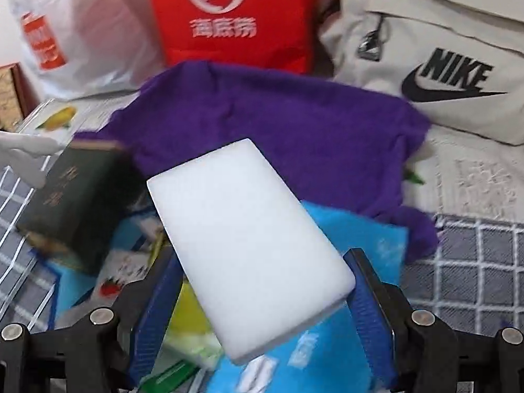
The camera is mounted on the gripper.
The purple towel seen at column 341, row 144 is the goal: which vertical direction on screen gets the blue tissue pack seen at column 309, row 385 there? Answer: up
Thinking about the blue tissue pack seen at column 309, row 385, would the purple towel seen at column 341, row 144 need to go farther away from the camera or closer to the camera to end up in the same spot? Answer: closer
Which direction in the image, down or up, should the purple towel seen at column 341, row 144 be moved toward the white foam block seen at column 265, row 274? Answer: down
With respect to the white foam block seen at column 265, row 274, where is the purple towel seen at column 341, row 144 in depth from the camera: farther or closer? Answer: farther
is the white foam block seen at column 265, row 274 narrow enough for a gripper opening of 0.8 inches? True or false? Answer: false
In this wrist photo, which way must the purple towel seen at column 341, row 144 be shifted sideways to sit at the horizontal centre? Answer: left
